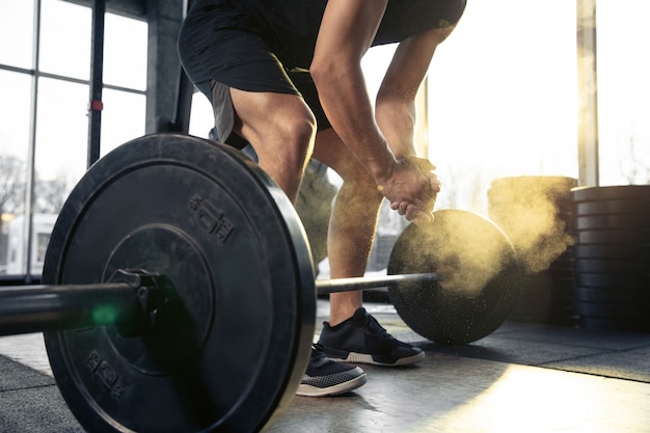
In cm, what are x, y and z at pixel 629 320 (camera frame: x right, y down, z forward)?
(144, 49, 271)

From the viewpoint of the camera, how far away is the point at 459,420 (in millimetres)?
1108

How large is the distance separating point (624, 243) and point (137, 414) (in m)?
2.56

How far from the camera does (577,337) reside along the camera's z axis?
248cm

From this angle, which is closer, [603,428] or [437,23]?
[603,428]

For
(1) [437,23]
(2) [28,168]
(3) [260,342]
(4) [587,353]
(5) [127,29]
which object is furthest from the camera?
(5) [127,29]

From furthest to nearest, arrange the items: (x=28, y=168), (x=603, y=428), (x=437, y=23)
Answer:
1. (x=28, y=168)
2. (x=437, y=23)
3. (x=603, y=428)

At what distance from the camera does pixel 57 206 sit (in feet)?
20.0

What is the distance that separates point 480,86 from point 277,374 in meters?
3.93

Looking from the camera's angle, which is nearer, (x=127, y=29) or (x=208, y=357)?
(x=208, y=357)

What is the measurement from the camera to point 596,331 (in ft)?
8.92

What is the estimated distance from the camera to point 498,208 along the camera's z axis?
10.1 ft

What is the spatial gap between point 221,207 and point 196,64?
0.74 m

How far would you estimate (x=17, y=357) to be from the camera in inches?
70.7

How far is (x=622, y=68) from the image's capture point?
11.3 ft

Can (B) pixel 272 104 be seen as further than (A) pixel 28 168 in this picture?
No

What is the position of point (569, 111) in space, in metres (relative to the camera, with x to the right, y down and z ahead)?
(1.53, -0.66, 3.59)

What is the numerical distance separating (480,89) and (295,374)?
392 cm

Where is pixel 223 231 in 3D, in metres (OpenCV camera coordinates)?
(-0.14, 0.02, 0.77)

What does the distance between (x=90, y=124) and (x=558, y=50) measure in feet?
9.47

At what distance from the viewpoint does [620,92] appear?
3.44 m

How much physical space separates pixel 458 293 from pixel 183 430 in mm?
1350

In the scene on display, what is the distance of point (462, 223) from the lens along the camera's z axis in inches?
77.3
